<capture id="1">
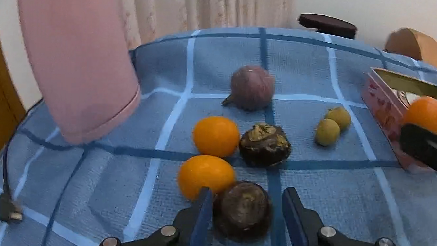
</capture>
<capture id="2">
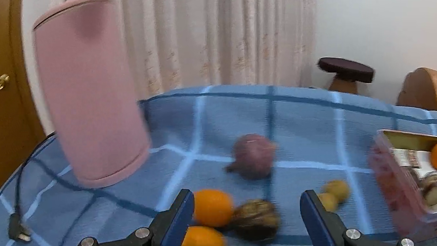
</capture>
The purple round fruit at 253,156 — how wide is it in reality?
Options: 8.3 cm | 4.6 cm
4.6 cm
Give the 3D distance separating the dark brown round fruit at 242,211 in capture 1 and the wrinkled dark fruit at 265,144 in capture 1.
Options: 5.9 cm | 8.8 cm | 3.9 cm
5.9 cm
